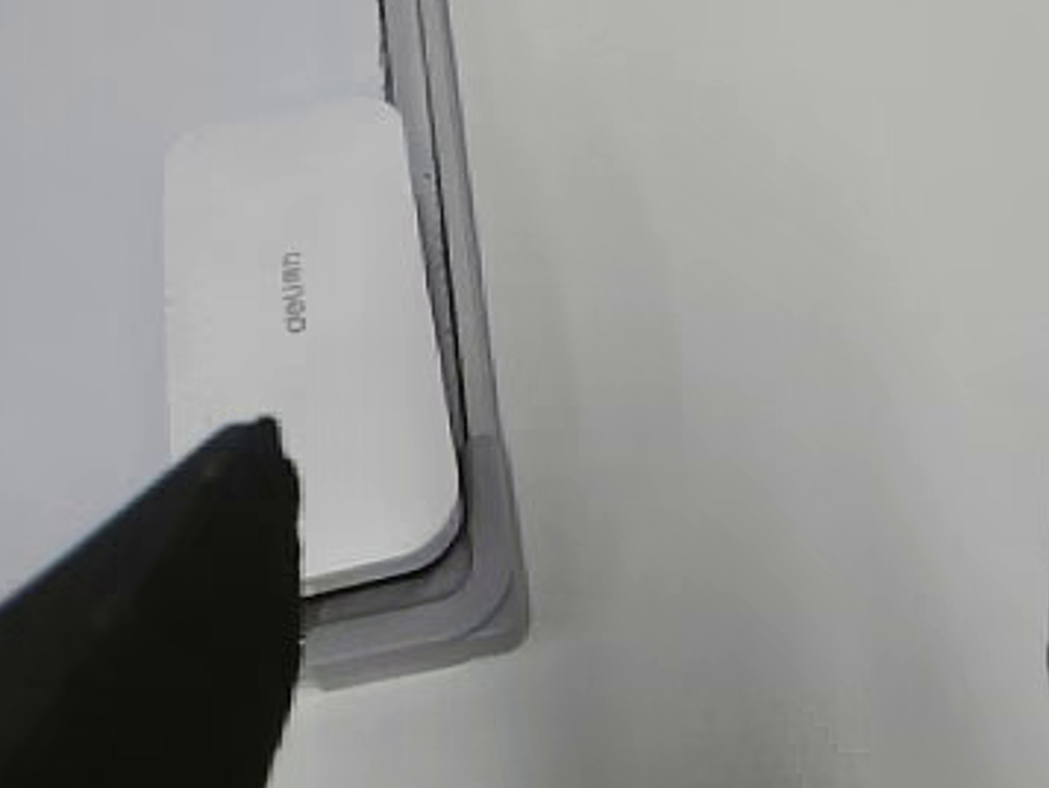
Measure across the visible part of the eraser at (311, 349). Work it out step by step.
True size ≈ 6.6 cm
Opposite edges: (164, 372), (434, 330)
Apparent size = √((434 - 164)² + (372 - 330)²) = 273 px
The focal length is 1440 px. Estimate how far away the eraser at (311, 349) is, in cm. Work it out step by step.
Depth = focal length · true size / apparent size = 1440 · 6.6 / 273 = 34.8 cm
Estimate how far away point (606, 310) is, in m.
0.381
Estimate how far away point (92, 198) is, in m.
0.392
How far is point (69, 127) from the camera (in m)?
0.407
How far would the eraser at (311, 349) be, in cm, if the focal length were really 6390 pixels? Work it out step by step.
Depth = focal length · true size / apparent size = 6390 · 6.6 / 273 = 154.5 cm
